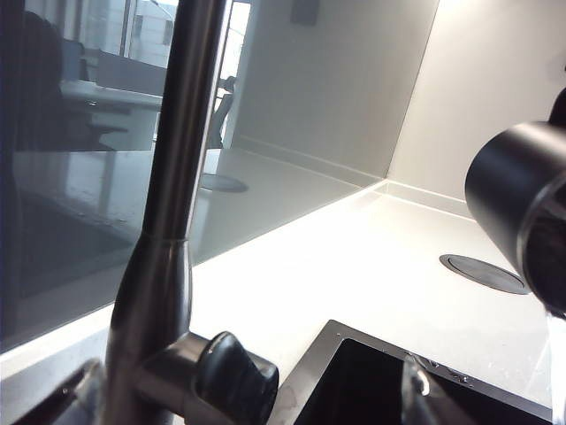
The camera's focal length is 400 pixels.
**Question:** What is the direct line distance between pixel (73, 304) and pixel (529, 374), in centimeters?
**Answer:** 46.1 centimeters

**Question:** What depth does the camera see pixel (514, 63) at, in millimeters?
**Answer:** 1199 millimeters

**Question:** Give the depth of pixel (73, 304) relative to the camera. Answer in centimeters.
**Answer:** 27.4 centimeters

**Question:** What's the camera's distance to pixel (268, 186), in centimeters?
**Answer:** 53.6 centimeters

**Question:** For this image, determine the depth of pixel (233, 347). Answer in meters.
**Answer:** 0.175 meters

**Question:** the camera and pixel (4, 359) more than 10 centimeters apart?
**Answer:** yes

